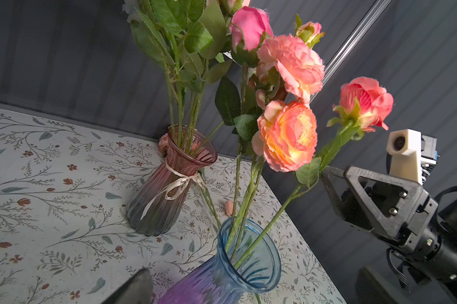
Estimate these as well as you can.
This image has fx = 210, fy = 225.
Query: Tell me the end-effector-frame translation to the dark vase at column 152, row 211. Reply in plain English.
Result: It's 19.5 cm left, 17.5 cm down and 26.1 cm forward.
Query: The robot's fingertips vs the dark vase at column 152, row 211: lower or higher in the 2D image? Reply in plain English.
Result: In the 2D image, the robot's fingertips appear lower than the dark vase at column 152, row 211.
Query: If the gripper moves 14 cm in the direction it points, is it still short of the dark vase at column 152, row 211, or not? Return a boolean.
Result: true
